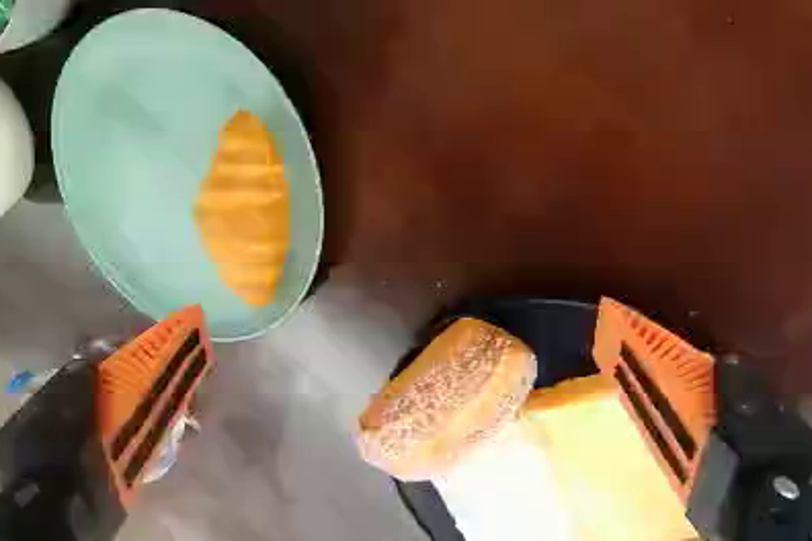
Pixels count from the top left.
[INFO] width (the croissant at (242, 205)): 6.3 centimeters
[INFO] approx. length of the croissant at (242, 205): 13.2 centimeters
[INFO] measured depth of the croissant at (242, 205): 32.7 centimeters
